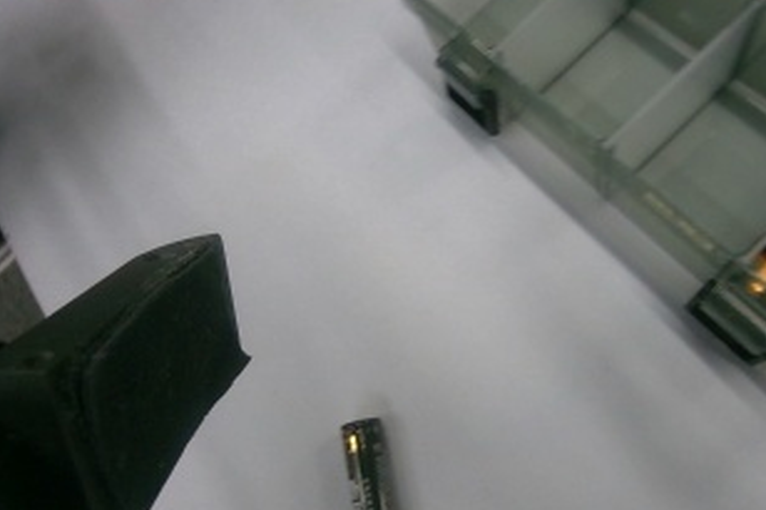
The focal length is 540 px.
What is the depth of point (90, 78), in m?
0.267
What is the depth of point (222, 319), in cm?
8.4
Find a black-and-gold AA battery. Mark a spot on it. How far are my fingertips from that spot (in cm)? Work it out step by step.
Where the fingertips would meet: at (504, 292), depth ≈ 11.2 cm
Black-and-gold AA battery: at (369, 498), depth ≈ 17.3 cm
Ahead = object depth − fingertip depth = 17.3 − 11.2 = 6.1 cm
Right of the fingertips ≈ -3.9 cm
Down from the fingertips ≈ 7.0 cm
Distance = √(ahead² + right² + down²) = √(6.1² + (-3.9)² + 7.0²) = 10.1 cm
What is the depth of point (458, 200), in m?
0.205
